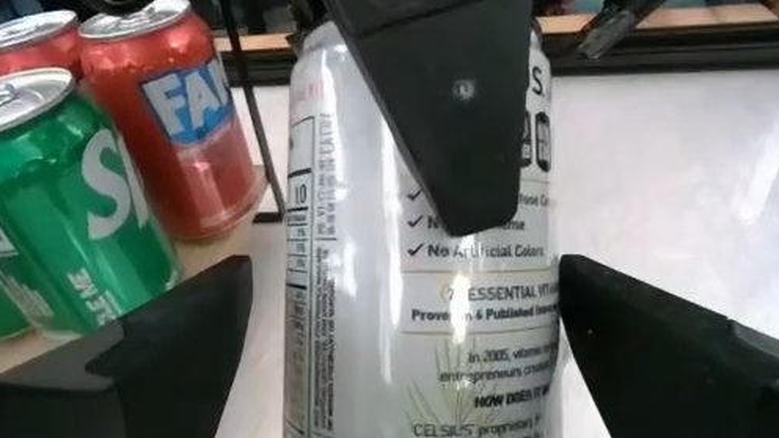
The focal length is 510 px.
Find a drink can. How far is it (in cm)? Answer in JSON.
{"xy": [423, 306], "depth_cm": 8.6}
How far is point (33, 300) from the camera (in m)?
0.190
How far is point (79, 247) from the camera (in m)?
0.184
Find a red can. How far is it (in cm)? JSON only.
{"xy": [32, 41], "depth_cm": 24.5}
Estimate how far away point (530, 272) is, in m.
0.089
